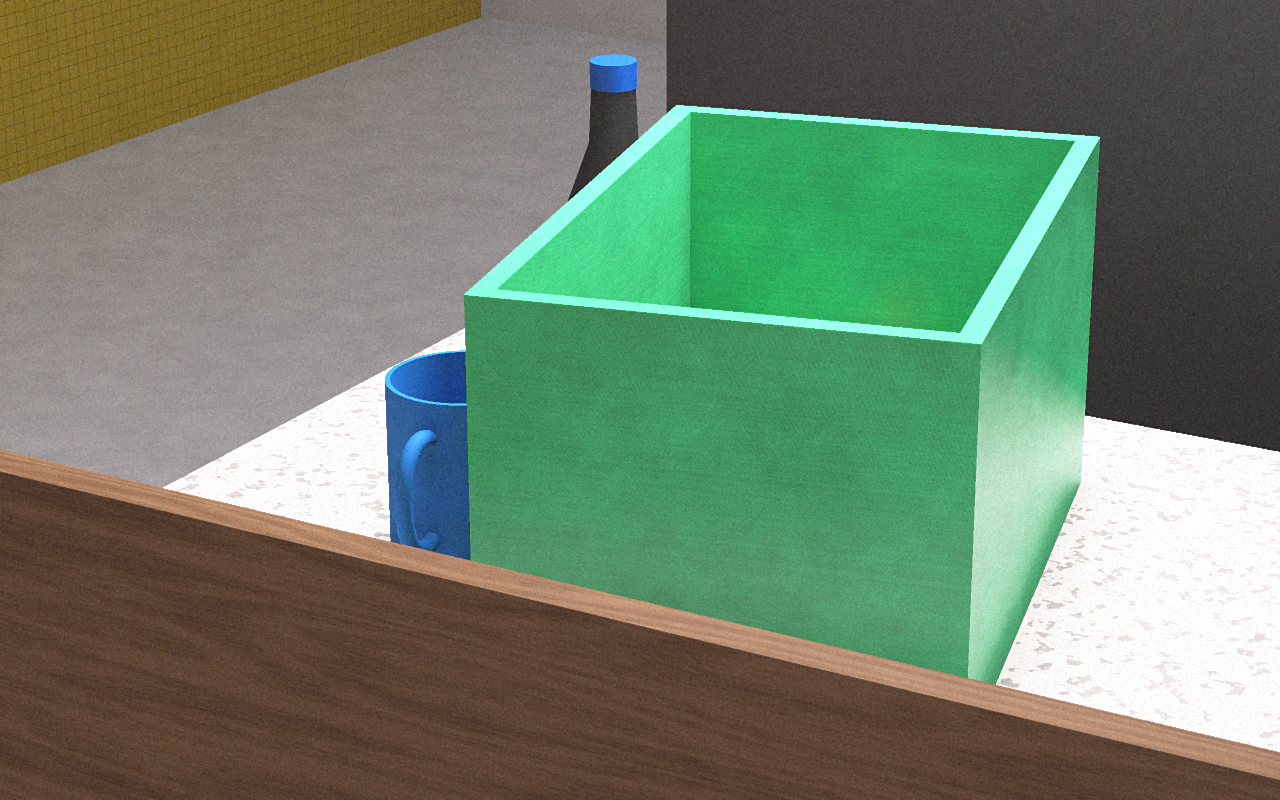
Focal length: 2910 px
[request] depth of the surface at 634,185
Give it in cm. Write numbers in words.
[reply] One hundred sixty-seven centimetres.
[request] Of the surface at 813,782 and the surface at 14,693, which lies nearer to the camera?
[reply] The surface at 813,782.
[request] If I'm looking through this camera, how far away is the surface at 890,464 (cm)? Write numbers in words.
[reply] One hundred forty-one centimetres.
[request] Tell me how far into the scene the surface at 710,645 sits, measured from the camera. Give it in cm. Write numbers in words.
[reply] One hundred ten centimetres.
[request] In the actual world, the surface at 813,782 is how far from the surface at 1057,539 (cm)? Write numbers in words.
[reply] Sixty-four centimetres.
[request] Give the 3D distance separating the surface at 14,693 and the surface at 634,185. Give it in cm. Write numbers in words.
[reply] Fifty-three centimetres.
